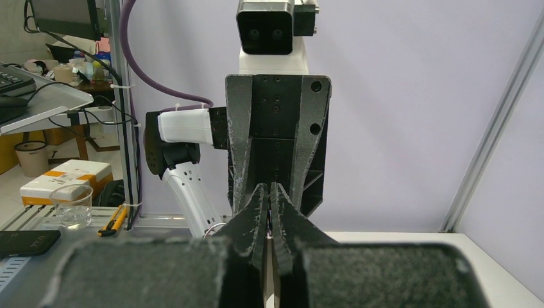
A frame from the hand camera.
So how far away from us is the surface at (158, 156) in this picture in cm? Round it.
around 51 centimetres

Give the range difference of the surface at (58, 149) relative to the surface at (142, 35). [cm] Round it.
around 195 centimetres

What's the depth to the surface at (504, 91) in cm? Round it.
around 76 centimetres

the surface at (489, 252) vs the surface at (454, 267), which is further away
the surface at (489, 252)

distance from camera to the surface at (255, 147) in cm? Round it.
around 22 centimetres

